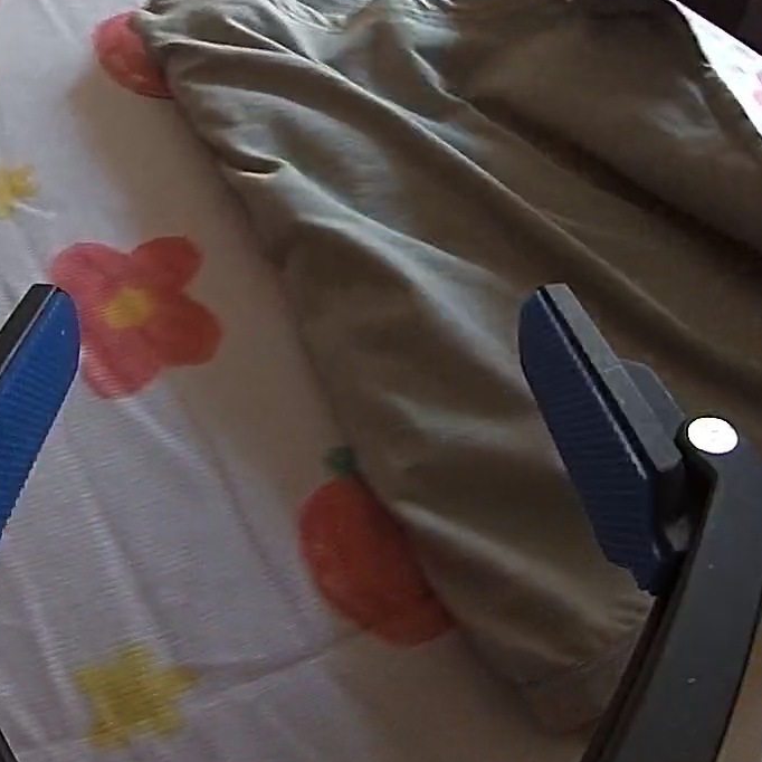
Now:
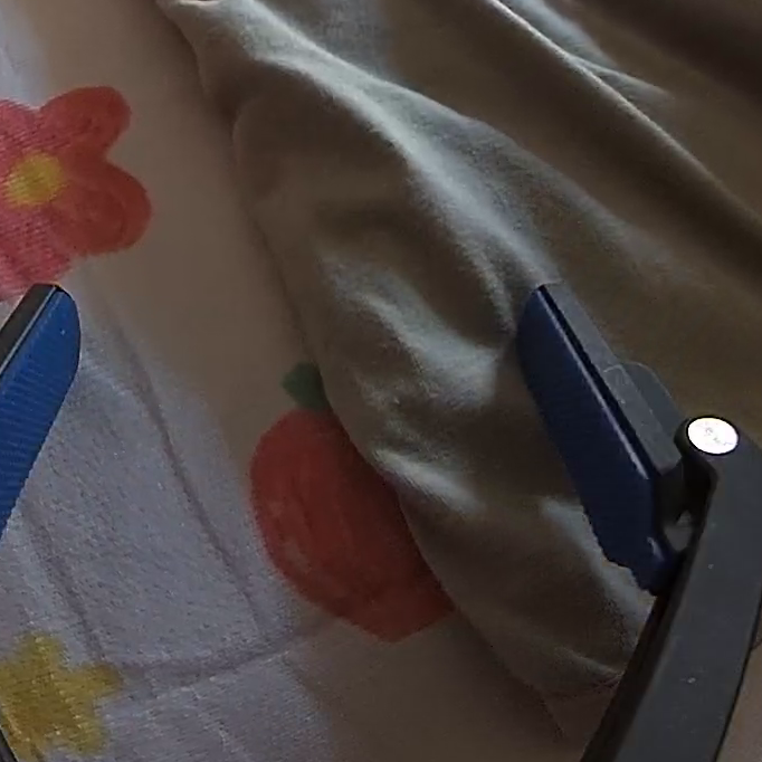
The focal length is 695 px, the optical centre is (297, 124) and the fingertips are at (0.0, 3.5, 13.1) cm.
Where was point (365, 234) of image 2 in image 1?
[388, 344]
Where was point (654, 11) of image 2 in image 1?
[625, 179]
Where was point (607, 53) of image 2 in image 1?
[587, 211]
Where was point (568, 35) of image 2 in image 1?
[554, 197]
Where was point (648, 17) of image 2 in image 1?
[620, 184]
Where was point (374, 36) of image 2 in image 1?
[395, 201]
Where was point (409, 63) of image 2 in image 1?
[423, 222]
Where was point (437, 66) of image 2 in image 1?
[446, 225]
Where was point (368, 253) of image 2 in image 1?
[389, 358]
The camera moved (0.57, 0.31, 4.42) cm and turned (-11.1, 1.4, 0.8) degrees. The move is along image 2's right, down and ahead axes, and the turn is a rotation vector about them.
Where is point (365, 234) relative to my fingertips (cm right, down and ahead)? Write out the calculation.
Same point in image 1: (388, 344)
Lens distortion: too large to triangulate
Depth ≈ 11.3 cm
Right of the camera = (x − centre x) × depth / focal length = (365 − 297) × 11.3 / 695 = 1.1 cm
Down from the camera = (y − centre y) × depth / focal length = (234 − 124) × 11.3 / 695 = 1.8 cm
From the fingertips = (right, down, depth) − fingertips = (1.1, 1.8, 11.3) − (0.0, 3.5, 13.1) = (1.1, -1.7, -1.8) cm
Between the fingers? no
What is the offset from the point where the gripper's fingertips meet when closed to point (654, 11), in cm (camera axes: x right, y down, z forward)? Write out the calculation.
Same point in image 1: (625, 179)
Lens distortion: too large to triangulate
Depth ≈ 15.7 cm
Right of the camera ≈ 9.0 cm
Down from the camera ≈ -2.9 cm
From the fingertips = (right, down, depth) − fingertips = (9.0, -2.9, 15.7) − (0.0, 3.5, 13.1) = (9.0, -6.4, 2.6) cm
Between the fingers? no
